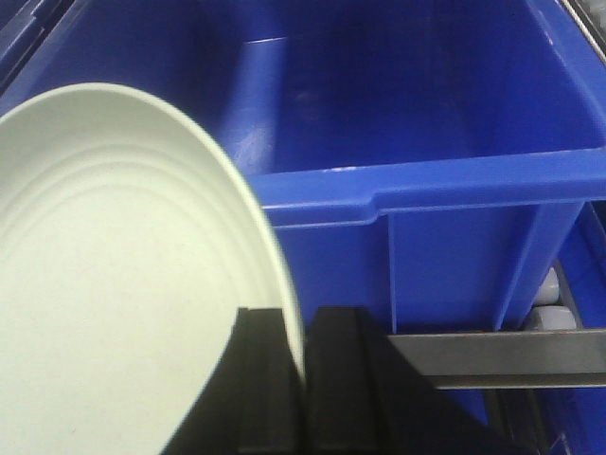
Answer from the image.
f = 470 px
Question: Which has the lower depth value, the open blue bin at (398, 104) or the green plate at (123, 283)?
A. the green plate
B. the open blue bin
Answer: A. the green plate

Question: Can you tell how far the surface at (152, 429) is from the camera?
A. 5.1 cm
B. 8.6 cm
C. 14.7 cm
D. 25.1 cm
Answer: C. 14.7 cm

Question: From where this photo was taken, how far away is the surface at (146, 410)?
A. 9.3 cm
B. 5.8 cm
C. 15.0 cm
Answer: C. 15.0 cm

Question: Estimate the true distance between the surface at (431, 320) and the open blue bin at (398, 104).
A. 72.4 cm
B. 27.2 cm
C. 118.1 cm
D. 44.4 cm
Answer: B. 27.2 cm

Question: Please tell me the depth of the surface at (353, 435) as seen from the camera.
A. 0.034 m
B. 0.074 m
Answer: B. 0.074 m

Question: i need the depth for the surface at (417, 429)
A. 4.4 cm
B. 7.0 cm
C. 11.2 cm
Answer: B. 7.0 cm

